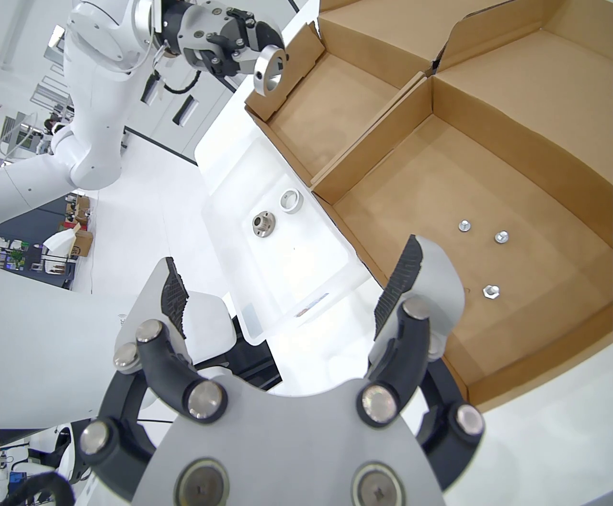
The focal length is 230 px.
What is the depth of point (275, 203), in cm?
48.2
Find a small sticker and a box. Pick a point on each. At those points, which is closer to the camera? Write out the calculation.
Small sticker: at (324, 295), depth ~ 32.3 cm
Box: at (84, 239), depth ~ 360.2 cm
Depths: 32.3 < 360.2
Answer: small sticker
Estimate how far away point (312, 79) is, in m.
0.50
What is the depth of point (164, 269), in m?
0.11
